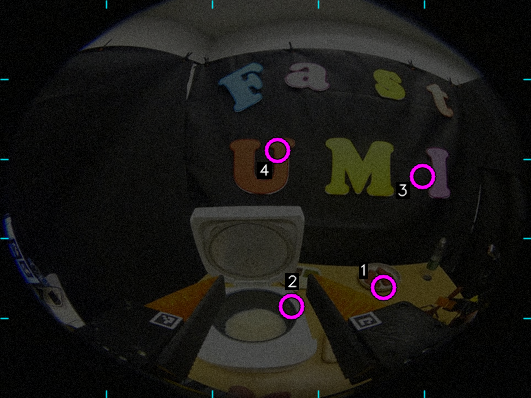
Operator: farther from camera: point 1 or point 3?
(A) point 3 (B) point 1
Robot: (A)
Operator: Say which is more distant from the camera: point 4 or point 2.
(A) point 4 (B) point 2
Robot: (A)
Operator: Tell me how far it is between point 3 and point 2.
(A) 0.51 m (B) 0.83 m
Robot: (B)
